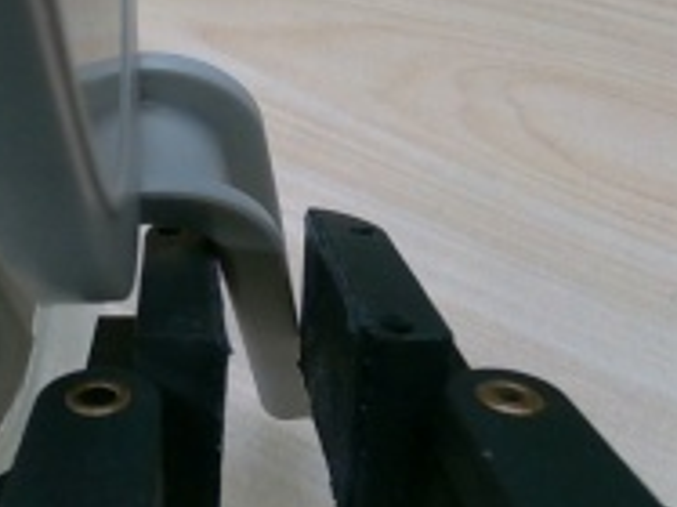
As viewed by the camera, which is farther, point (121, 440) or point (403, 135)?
point (403, 135)

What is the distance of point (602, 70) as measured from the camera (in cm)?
22.2

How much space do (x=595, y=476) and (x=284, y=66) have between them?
0.173 m

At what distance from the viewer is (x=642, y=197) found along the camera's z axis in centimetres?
19.9

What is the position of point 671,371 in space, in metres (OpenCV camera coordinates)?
(0.066, 0.024, 0.175)

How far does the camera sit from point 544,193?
19.9 cm

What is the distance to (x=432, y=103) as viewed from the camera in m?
0.214

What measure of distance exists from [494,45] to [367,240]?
14.6 cm

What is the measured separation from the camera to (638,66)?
0.734 feet

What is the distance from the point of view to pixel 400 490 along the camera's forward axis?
0.270 ft

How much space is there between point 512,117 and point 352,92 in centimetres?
4.1

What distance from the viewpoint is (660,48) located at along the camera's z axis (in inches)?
8.95

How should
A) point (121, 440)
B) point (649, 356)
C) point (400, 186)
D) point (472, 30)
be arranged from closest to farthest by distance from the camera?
point (121, 440) < point (649, 356) < point (400, 186) < point (472, 30)

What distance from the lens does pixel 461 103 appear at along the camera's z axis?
0.215 m

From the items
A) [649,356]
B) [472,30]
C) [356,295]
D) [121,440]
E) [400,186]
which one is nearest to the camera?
[121,440]

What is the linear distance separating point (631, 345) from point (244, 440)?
3.26 inches

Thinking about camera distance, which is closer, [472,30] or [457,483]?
[457,483]

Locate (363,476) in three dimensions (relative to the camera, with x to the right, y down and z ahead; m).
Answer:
(0.002, 0.022, 0.081)

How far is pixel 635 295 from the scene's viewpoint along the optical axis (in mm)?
184

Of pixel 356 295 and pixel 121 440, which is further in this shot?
pixel 356 295

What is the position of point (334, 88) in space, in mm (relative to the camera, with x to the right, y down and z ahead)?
(-2, -45, 216)

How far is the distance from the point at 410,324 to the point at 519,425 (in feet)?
0.047
